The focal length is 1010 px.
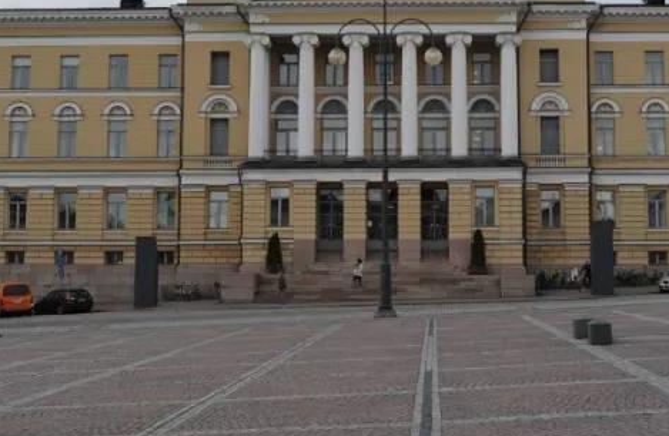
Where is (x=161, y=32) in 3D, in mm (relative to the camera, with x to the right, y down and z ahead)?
(-10118, -10999, 59881)

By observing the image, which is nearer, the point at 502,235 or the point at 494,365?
the point at 494,365

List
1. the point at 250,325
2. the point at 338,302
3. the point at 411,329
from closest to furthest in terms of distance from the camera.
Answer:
the point at 411,329
the point at 250,325
the point at 338,302

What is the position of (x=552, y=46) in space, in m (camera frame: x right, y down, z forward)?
(12.59, -9.91, 57.10)

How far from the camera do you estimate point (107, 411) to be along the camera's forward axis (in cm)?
1272

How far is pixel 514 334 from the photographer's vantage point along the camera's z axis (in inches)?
899

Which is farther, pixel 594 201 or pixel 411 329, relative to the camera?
pixel 594 201

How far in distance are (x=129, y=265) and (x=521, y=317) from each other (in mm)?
30109

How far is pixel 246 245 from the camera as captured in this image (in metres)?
55.7

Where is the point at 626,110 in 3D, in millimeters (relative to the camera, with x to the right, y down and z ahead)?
(17039, -6273, 57561)

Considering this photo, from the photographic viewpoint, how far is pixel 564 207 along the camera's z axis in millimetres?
56268

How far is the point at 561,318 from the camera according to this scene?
28322mm

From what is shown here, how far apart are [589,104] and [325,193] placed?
52.9 feet

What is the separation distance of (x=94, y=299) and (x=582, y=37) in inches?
1195

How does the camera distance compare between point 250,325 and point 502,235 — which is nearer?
point 250,325

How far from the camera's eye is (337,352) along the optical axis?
19907 millimetres

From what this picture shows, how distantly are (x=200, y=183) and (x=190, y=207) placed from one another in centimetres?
150

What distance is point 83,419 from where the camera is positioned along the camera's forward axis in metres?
12.1

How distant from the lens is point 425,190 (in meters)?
55.6

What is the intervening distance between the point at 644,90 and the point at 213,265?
26.7 metres

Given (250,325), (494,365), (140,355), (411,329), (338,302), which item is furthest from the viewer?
(338,302)

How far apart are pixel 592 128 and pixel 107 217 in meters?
28.6

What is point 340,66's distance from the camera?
59247 mm
